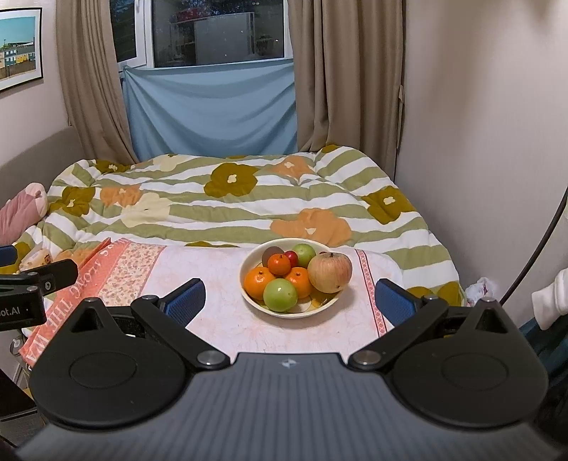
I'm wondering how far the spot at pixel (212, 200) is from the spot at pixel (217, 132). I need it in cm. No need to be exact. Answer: 72 cm
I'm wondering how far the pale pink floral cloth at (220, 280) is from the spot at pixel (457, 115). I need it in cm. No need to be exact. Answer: 107 cm
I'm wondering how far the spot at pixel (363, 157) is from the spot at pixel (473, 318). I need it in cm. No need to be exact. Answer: 126 cm
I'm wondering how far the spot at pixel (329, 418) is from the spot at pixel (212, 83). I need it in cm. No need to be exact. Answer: 171 cm
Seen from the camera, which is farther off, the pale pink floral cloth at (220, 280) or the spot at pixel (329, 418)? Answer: the pale pink floral cloth at (220, 280)
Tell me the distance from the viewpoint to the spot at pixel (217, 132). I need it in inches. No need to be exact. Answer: 63 in
